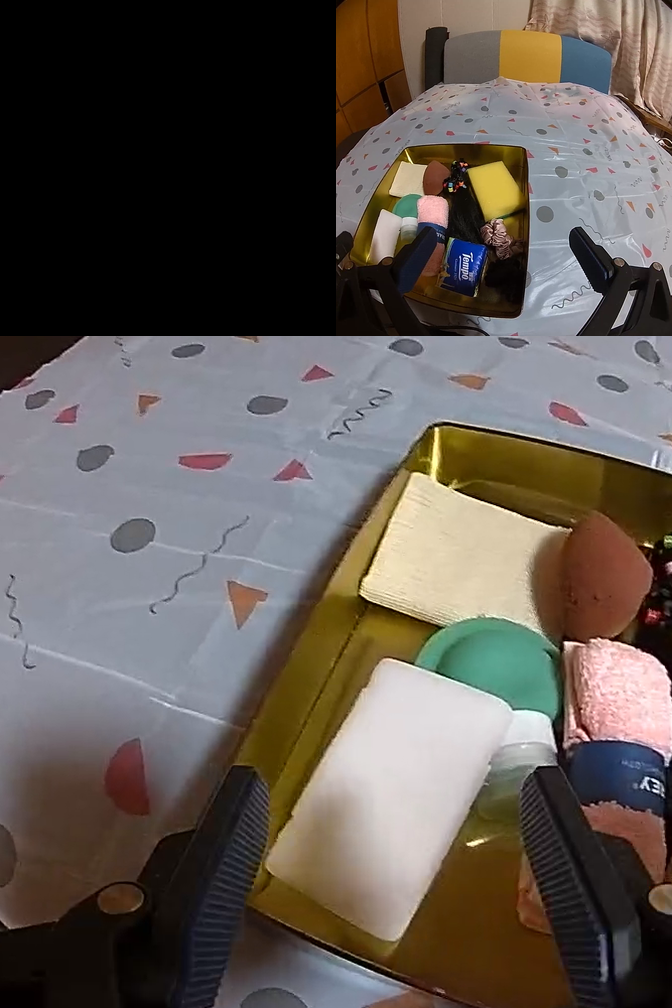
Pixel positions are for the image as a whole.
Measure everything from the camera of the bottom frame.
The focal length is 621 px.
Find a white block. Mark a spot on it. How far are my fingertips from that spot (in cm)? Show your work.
Where the fingertips would meet: at (391, 777), depth: about 13.1 cm
White block: at (398, 799), depth: about 21.8 cm
Ahead = object depth - fingertip depth = 21.8 - 13.1 = 8.7 cm
Right of the fingertips: about 0.2 cm
Down from the fingertips: about 3.2 cm
Straight-line distance = sqrt(ahead^2 + right^2 + down^2) = sqrt(8.7^2 + 0.2^2 + 3.2^2) = 9.3 cm
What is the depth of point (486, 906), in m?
0.225
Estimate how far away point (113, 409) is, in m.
0.450
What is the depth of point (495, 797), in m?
0.229
